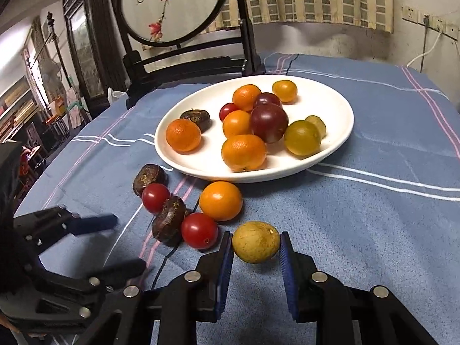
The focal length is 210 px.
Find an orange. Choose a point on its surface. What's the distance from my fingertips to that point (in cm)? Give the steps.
Where the fingertips would meet: at (258, 242), depth ≈ 12.9 cm
Orange: at (221, 201), depth ≈ 16.0 cm
Ahead = object depth - fingertip depth = 16.0 - 12.9 = 3.1 cm
Right of the fingertips ≈ -2.9 cm
Down from the fingertips ≈ -2.4 cm
Total distance = sqrt(ahead^2 + right^2 + down^2) = sqrt(3.1^2 + (-2.9)^2 + (-2.4)^2) = 4.9 cm
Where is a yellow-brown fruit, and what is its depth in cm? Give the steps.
Location: (256, 242)
Opposite edges: (232, 242), (280, 242)
Apparent span = 280 - 232 = 48 px
Physical span ≈ 2.7 cm
Depth = focal length * physical span / apparent span = 210 * 2.7 / 48 = 11.8 cm
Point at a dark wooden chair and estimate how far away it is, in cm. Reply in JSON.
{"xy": [190, 68], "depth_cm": 41.8}
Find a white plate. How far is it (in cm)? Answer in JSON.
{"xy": [339, 140], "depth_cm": 18.2}
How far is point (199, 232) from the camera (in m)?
0.147
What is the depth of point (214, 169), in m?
0.219
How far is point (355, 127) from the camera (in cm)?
25.2
